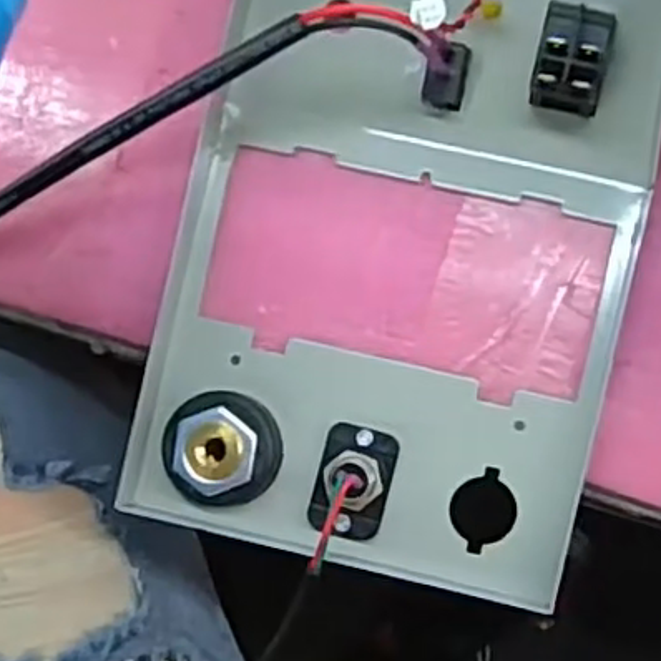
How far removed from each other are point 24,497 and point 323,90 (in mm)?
189

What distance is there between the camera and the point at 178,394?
0.337 m

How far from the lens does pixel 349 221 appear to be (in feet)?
1.112

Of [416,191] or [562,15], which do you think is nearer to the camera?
[562,15]

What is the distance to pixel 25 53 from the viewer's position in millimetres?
364

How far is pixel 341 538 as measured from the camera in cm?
31.6

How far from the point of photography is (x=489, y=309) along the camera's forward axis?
12.80 inches

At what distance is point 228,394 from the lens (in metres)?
0.333

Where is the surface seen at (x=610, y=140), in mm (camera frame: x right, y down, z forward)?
(92, -61, 317)

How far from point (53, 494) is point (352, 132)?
0.179m

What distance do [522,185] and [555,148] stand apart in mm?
16

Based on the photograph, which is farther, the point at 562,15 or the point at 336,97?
the point at 336,97

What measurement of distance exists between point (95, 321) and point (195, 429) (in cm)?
5.7

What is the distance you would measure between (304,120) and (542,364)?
11.5cm

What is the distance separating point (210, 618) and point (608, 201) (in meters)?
0.262

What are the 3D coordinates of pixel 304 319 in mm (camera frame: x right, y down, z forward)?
(-8, -3, 336)

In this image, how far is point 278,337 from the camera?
0.337 meters

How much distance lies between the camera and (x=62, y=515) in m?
0.382

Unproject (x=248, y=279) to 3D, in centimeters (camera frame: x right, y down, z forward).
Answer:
(-2.7, -1.6, 34.1)

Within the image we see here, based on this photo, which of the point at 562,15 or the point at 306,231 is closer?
the point at 562,15

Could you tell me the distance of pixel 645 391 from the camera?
31.7 cm
